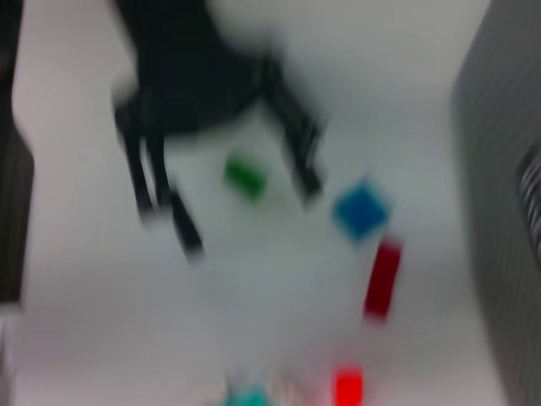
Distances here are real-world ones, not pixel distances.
- How far do you reckon pixel (352, 386) is from pixel (357, 340)?
- 4 centimetres
- Depth of pixel (150, 343) from the viewer?
- 34 centimetres
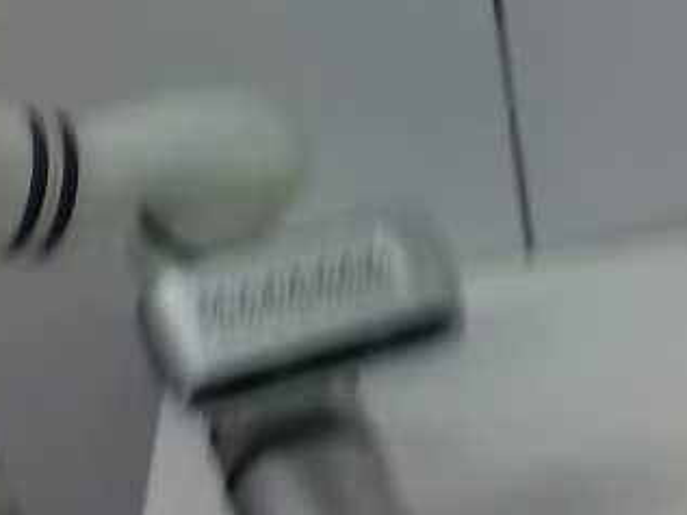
- How far do you reckon pixel (167, 420) is from pixel (447, 22)?
- 28 centimetres
- Depth of pixel (343, 7) from the viewer?
- 74 centimetres
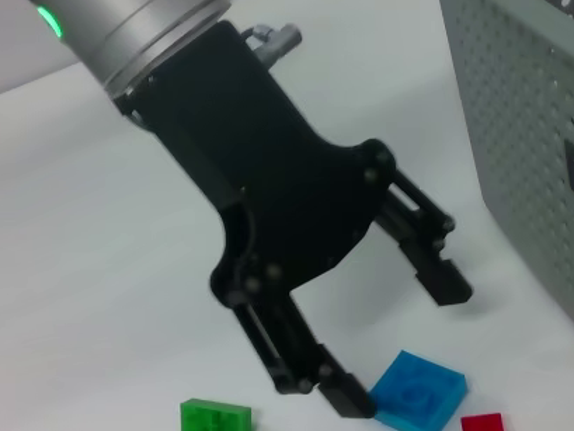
- How far do you reckon pixel (107, 176) is from pixel (65, 11)?
- 29 centimetres
- Depth of pixel (65, 11) from the viewer?
- 30 centimetres
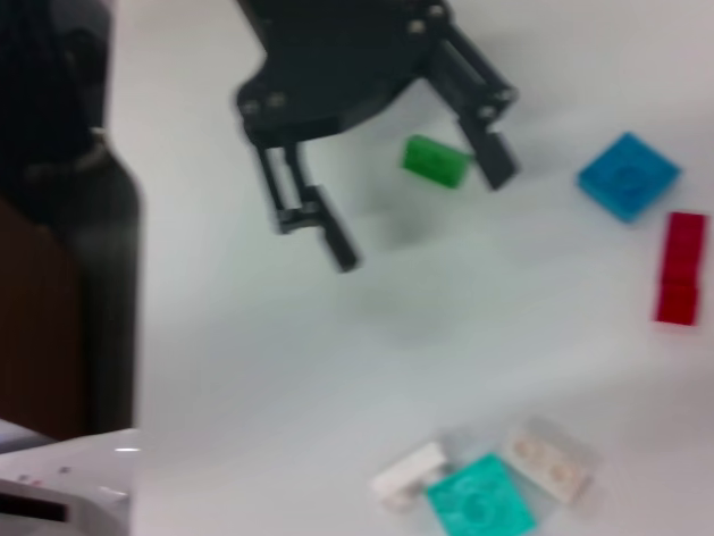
- How far do you reckon pixel (317, 486) is from pixel (505, 470)?
- 8 centimetres
- Depth of pixel (633, 228) from the viewer?
- 31 centimetres
